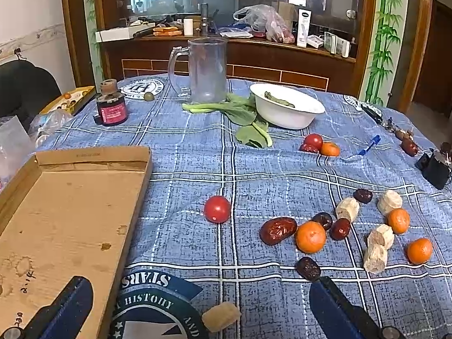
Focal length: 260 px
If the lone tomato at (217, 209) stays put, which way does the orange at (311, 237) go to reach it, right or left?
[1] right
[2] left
2

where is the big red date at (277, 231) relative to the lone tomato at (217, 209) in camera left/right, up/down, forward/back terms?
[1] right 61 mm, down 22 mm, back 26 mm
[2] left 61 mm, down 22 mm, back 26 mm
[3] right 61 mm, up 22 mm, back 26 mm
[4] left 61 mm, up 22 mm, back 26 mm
1

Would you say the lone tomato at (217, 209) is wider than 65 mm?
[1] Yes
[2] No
2

